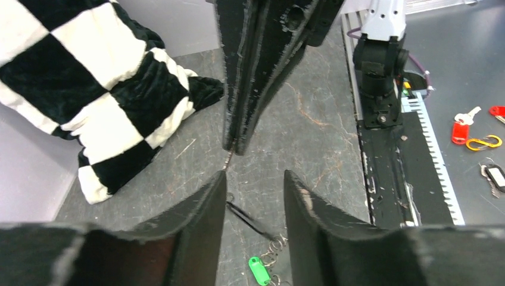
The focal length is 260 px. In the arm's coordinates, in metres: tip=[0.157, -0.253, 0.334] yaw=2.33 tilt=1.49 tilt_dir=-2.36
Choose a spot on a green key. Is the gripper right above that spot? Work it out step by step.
Green key: at (258, 269)
Where the gripper would land: (316, 266)
Offset right in the image ≈ -0.094 m
Offset up in the image ≈ 0.000 m
Image right, in the arm's axes = (cos(yaw), sin(yaw)) = (cos(2.33), sin(2.33)) = (-0.688, 0.725)
Image up, in the arm's axes = (-sin(yaw), cos(yaw)) = (-0.725, -0.688)
Move = offset right · image right + offset up · image up = -0.094 · (-0.688, 0.725) + 0.000 · (-0.725, -0.688) = (0.065, -0.068) m
Target = tip + move = (0.157, -0.253) + (0.065, -0.068) = (0.222, -0.321) m
Distance to move = √(0.065² + (-0.068)²) = 0.094 m
Lined up (within 0.02 m)? 0.094 ≥ 0.02, so no
